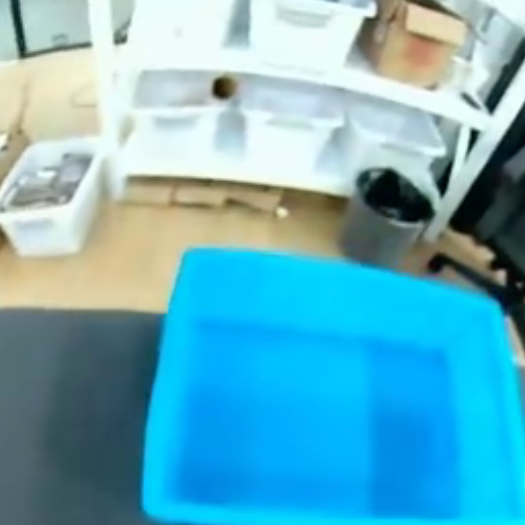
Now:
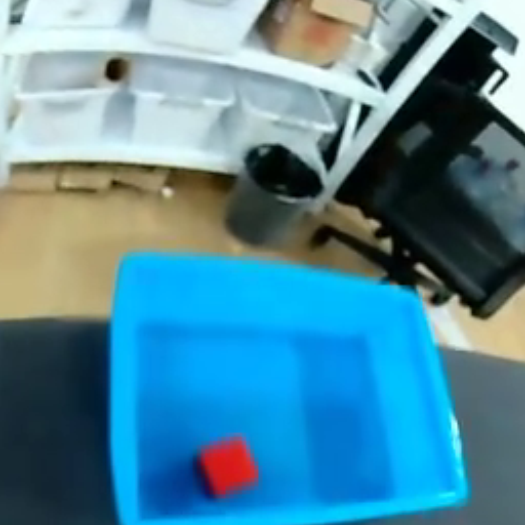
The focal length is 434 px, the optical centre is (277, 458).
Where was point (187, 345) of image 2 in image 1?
[255, 345]
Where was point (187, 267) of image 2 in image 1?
[249, 264]
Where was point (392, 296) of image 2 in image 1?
[471, 304]
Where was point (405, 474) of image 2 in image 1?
[470, 496]
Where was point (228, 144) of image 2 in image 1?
[342, 167]
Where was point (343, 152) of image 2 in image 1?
[455, 178]
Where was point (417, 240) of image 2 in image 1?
out of view
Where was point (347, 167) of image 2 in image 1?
[459, 193]
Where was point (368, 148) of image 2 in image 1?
[478, 174]
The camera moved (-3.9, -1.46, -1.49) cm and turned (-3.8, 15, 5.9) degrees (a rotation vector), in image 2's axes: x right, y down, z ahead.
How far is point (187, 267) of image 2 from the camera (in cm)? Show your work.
In image 1: (249, 264)
Lens distortion: too large to triangulate
Depth by eye ~ 24.5 cm
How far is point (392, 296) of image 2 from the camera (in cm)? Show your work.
In image 1: (471, 304)
Lens distortion: too large to triangulate
Depth by eye ~ 30.6 cm
